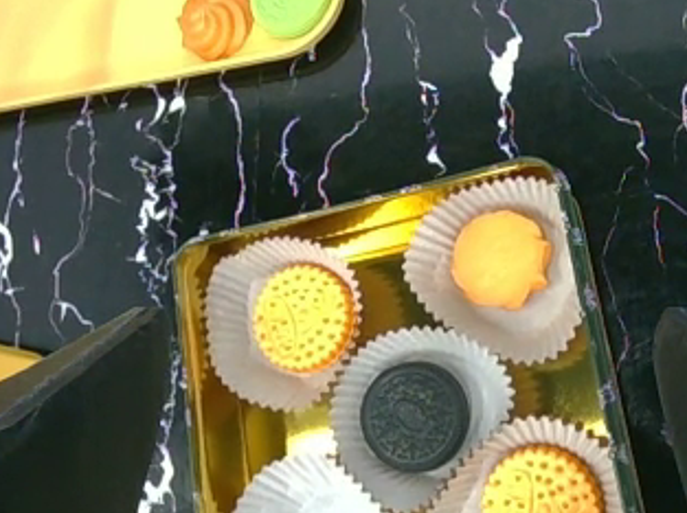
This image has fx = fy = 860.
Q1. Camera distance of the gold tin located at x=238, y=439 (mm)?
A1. About 377 mm.

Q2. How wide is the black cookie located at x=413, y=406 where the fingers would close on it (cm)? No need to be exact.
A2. It's about 5 cm across.

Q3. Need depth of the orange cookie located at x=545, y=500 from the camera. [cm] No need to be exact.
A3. Somewhere near 34 cm.

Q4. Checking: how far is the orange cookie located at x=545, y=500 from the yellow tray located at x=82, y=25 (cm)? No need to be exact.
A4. I get 35 cm.

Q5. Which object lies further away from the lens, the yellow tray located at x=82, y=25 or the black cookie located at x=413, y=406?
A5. The yellow tray.

